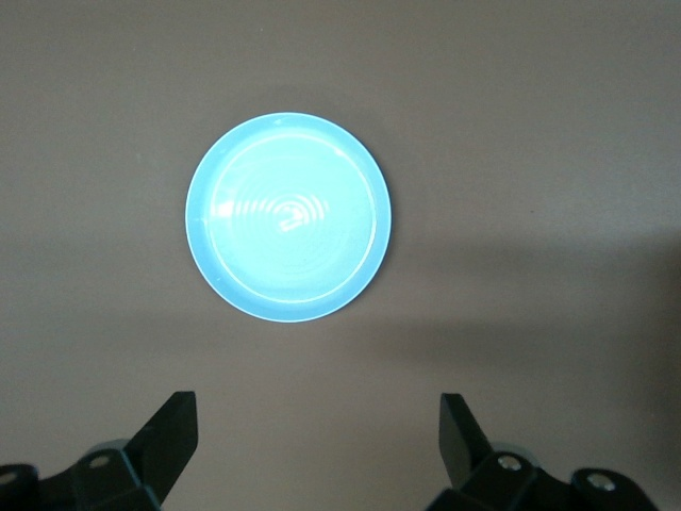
- How far to go forward till I'm level with the light blue plate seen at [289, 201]? Give it in centimetres. Number only.
= 22.3
- Tell me which way, left or right, the TCP should go for the light blue plate.
= left
- In the gripper's frame of reference, is the light blue plate up or down from the jaws' axis, and how much? Give it in centimetres. Number only. Use signs: + is down.
= -9.6
